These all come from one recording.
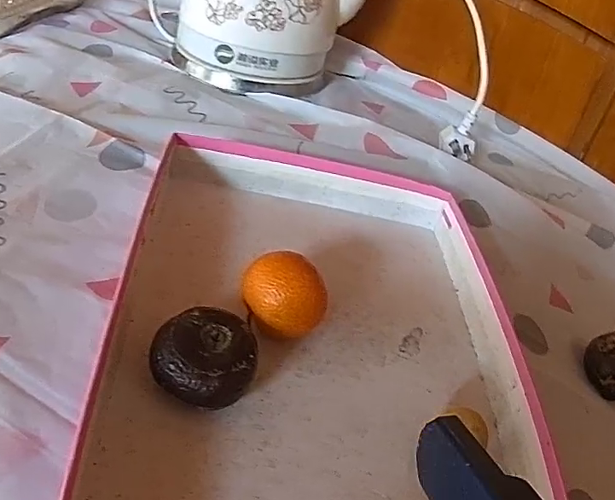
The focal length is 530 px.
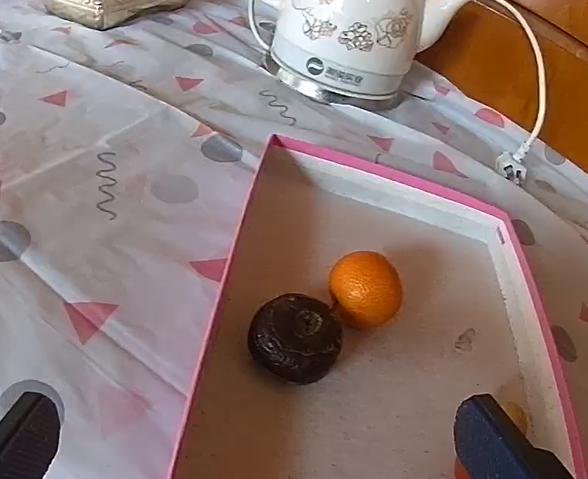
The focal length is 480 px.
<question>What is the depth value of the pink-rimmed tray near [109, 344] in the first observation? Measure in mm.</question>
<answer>~181 mm</answer>
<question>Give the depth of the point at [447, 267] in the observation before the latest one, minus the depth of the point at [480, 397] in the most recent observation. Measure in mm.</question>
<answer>217 mm</answer>
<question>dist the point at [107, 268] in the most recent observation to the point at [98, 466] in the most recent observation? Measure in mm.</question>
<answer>~104 mm</answer>
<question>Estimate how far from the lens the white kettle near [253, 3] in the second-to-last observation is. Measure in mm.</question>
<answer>~399 mm</answer>
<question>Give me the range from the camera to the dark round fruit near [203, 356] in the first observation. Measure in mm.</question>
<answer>~191 mm</answer>
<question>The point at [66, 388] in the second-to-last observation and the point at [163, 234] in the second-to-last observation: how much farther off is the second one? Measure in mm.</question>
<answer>~83 mm</answer>
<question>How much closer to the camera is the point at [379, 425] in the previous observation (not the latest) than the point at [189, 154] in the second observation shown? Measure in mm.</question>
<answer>105 mm</answer>
